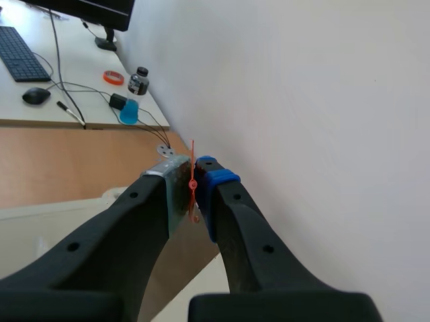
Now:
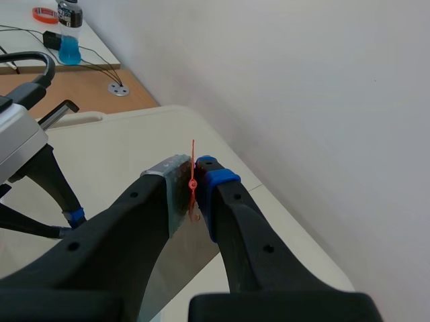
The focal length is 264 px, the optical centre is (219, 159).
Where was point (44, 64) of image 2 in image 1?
[106, 122]
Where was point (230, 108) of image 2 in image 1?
[272, 188]
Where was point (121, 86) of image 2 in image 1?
[169, 148]
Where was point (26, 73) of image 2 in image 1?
[90, 129]
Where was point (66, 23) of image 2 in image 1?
[133, 91]
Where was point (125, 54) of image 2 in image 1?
[176, 118]
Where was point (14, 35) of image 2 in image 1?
[86, 94]
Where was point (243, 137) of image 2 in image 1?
[282, 217]
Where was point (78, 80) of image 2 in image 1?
[132, 139]
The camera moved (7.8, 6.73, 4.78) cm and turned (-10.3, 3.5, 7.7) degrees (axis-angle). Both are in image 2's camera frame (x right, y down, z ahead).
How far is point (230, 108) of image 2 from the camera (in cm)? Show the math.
Same point in image 1: (272, 188)
Lens distortion: small
With the camera's turn undone = (272, 188) rotated by (10.3, -3.5, -7.7) degrees = (256, 134)
Shift in x = 256 - 230 = 26 px
Pixels from centre = 256 - 219 = 37 px
Depth = (focal length · move right - pixels from centre · move ahead) / shift = (264 · 7.8 - 37 · 4.78) / 26 = (2059.2 - 176.86) / 26 = 1882.34 / 26 = 72.4 cm
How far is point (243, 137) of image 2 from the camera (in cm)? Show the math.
Same point in image 1: (282, 217)
Lens distortion: small
With the camera's turn undone = (282, 217) rotated by (10.3, -3.5, -7.7) degrees = (268, 161)
Shift in x = 268 - 243 = 25 px
Pixels from centre = 268 - 219 = 49 px
Depth = (focal length · move right - pixels from centre · move ahead) / shift = (264 · 7.8 - 49 · 4.78) / 25 = (2059.2 - 234.22) / 25 = 1824.98 / 25 = 73.0 cm
